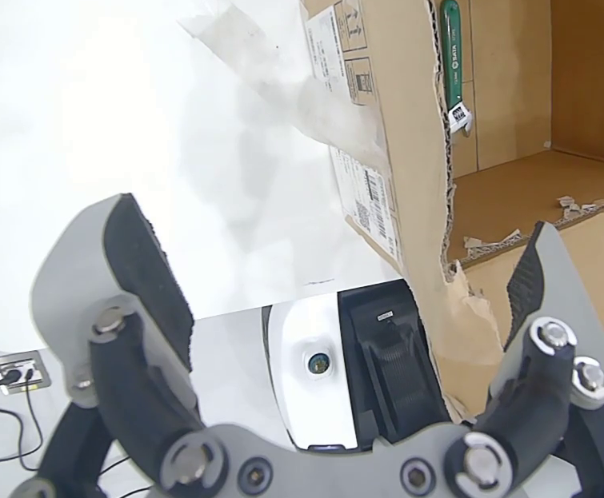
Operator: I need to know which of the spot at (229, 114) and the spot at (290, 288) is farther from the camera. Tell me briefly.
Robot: The spot at (290, 288).
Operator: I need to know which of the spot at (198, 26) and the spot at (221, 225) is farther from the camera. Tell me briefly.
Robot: The spot at (221, 225).
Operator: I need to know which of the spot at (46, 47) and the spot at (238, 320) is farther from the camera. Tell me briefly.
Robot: The spot at (238, 320).
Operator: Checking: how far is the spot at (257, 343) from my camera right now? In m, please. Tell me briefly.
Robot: 1.223 m or so.
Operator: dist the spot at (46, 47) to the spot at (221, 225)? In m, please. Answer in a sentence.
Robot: It comes to 0.216 m.
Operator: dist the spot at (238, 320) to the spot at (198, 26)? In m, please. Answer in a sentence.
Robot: The distance is about 0.956 m.
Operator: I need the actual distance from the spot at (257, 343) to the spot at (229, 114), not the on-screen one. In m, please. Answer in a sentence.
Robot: I'd say 0.955 m.
